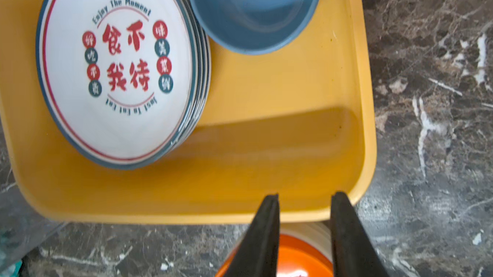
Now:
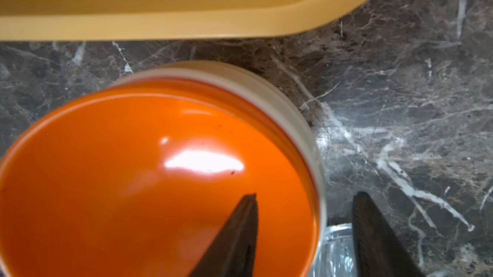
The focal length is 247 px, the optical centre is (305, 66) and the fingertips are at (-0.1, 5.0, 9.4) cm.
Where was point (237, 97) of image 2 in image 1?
[307, 244]
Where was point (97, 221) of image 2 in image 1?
out of view
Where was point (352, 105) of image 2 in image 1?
[369, 222]
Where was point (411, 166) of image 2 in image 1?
[416, 263]
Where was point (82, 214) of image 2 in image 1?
out of view
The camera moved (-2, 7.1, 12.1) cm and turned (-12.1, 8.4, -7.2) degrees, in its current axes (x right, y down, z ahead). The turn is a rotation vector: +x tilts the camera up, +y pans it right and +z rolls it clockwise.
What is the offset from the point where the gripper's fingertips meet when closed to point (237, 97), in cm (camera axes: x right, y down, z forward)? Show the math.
Same point in image 1: (307, 244)
Lens distortion: small, but non-square pixels can throw off triangulation
Depth ≈ 8.9 cm
Right of the camera = (x − centre x) × depth ÷ focal length = (237 − 305) × 8.9 ÷ 247 = -2.5 cm
Down from the camera = (y − centre y) × depth ÷ focal length = (97 − 66) × 8.9 ÷ 247 = 1.1 cm
From the fingertips = (right, down, depth) − fingertips = (-2.5, 1.1, 8.9) − (-0.1, 5.0, 9.4) = (-2.4, -3.9, -0.5) cm
Between the fingers? no
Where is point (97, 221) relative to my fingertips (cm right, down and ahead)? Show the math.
Same point in image 1: out of view, so can't triangulate
Depth ≈ 11.2 cm
Right of the camera ≈ -9.5 cm
Down from the camera ≈ 6.6 cm
From the fingertips = (right, down, depth) − fingertips = (-9.5, 6.6, 11.2) − (-0.1, 5.0, 9.4) = (-9.4, 1.6, 1.8) cm
Between the fingers? no
